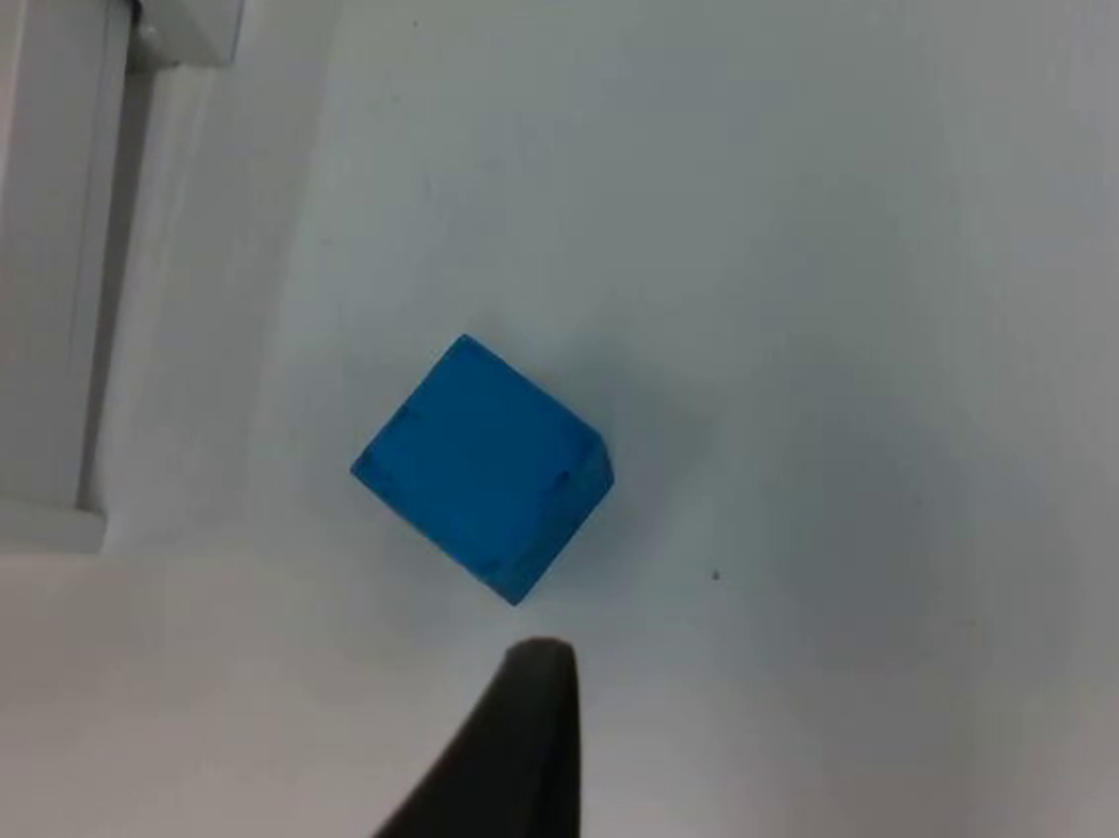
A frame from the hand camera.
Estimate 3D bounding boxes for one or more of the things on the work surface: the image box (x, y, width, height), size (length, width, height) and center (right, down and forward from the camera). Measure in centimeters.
- blue cube: [352, 336, 261, 269], [5.2, 5.0, 5.5], [-1.8, 1.9, 34.9] cm

